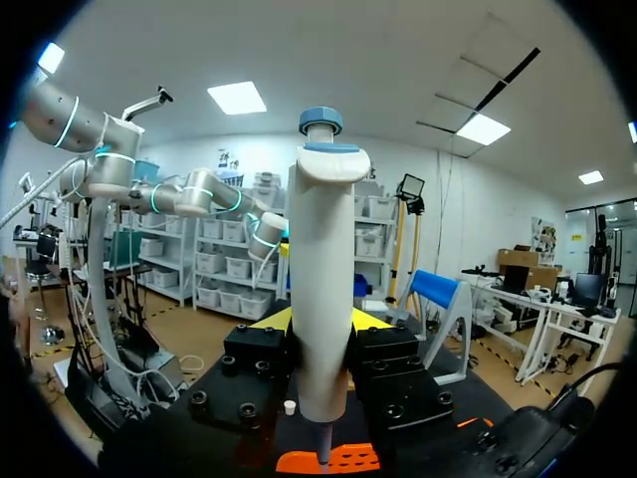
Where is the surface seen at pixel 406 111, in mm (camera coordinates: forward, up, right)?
(1984, 1403, 959)

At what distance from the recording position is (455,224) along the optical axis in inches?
105.33

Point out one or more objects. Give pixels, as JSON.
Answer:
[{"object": "white pipette", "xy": [320, 300]}]

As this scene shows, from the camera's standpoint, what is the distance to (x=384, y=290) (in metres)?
2.436

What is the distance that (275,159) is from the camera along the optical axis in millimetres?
2829

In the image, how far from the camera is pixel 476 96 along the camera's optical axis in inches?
52.59

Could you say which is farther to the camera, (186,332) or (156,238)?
(156,238)

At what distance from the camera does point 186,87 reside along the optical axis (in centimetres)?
156.8

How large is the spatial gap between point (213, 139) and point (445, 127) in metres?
3.477

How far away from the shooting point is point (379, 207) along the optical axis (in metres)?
2.207

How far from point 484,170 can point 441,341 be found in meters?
3.630

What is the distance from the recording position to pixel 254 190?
232.2cm

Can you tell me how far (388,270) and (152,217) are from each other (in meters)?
3.479

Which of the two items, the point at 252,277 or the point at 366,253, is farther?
the point at 252,277

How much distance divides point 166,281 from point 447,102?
4.262 metres

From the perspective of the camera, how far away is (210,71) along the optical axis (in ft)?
4.604

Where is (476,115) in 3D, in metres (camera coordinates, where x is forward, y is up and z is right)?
(1.605, 1.326, 1.719)

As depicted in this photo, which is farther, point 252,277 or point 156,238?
point 156,238
